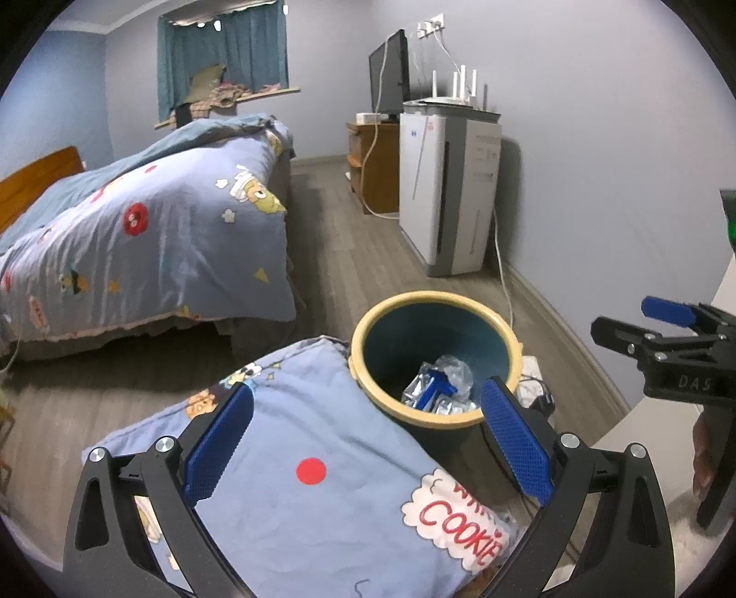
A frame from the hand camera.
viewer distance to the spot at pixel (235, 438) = 0.088 m
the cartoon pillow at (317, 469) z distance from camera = 0.297 m
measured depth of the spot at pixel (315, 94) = 2.274 m
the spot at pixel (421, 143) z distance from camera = 0.814 m
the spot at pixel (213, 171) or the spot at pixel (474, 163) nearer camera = the spot at pixel (213, 171)
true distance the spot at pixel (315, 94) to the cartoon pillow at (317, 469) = 3.093 m
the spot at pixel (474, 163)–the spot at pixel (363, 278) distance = 0.552 m
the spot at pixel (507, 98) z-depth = 0.678 m
